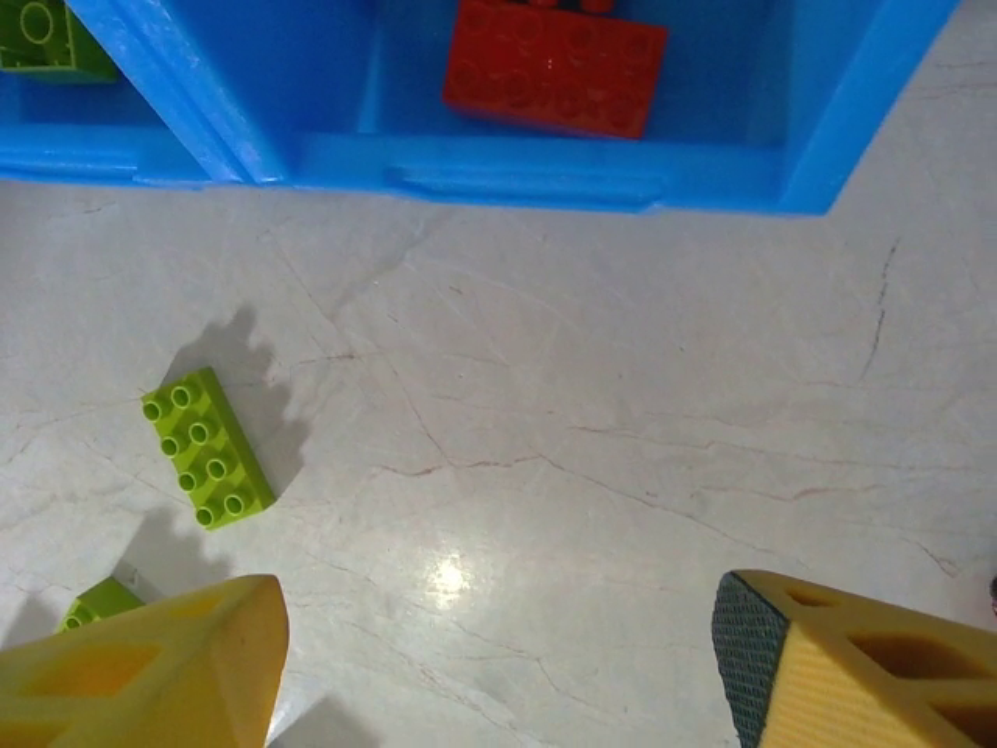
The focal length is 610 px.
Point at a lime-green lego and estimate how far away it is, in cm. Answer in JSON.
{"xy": [220, 474], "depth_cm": 24.9}
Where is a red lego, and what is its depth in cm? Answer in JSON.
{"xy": [549, 69], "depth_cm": 18.2}
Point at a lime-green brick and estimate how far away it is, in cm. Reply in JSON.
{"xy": [109, 599], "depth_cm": 27.7}
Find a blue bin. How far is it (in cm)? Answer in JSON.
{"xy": [306, 94], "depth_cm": 17.0}
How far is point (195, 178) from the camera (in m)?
0.18
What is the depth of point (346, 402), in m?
0.24
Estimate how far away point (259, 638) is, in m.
0.08
